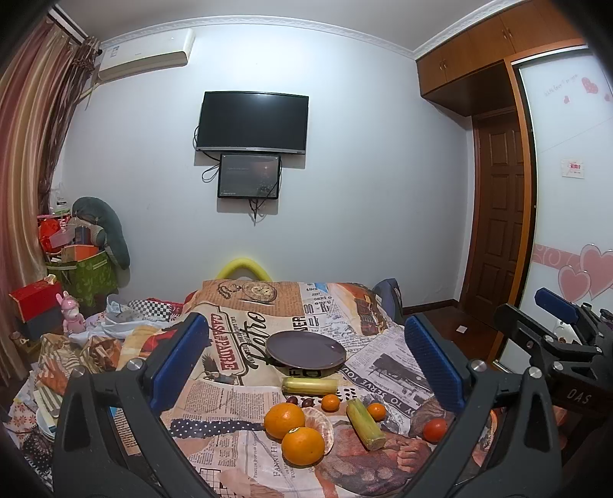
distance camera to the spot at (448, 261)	6.6 ft
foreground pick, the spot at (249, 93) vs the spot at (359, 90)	The spot at (249, 93)
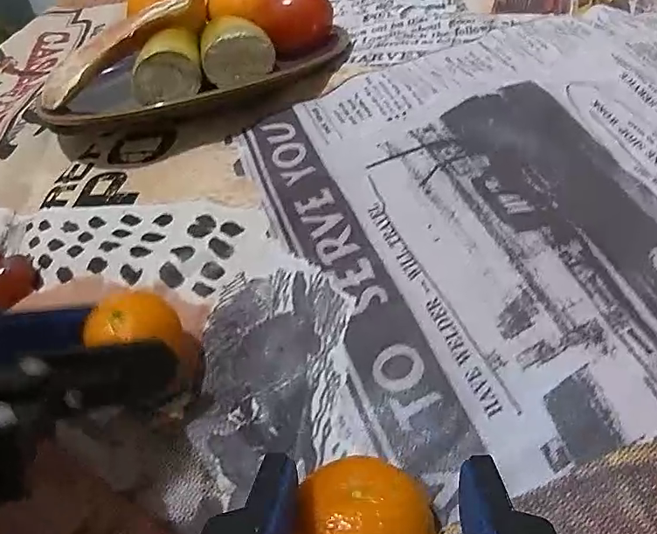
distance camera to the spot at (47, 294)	0.7 ft
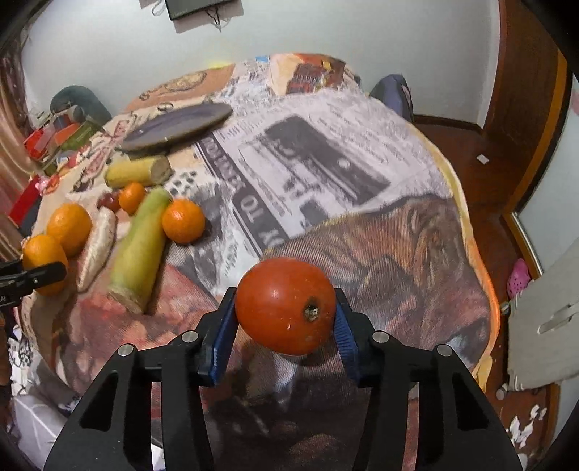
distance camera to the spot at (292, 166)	0.7 ft
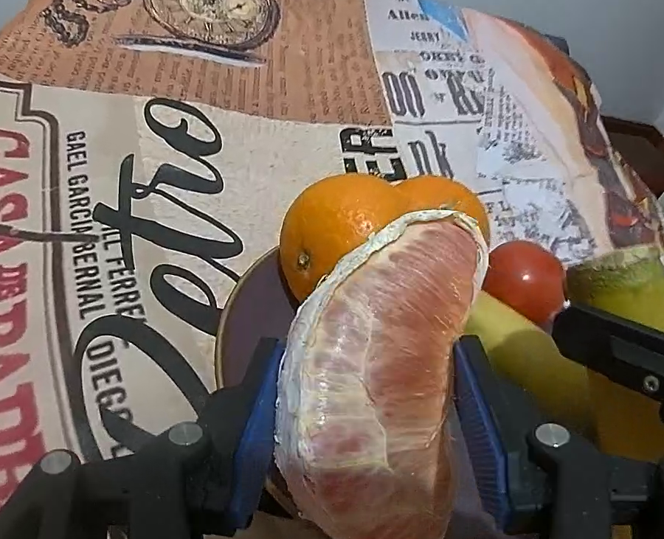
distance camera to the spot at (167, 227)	0.8 ft
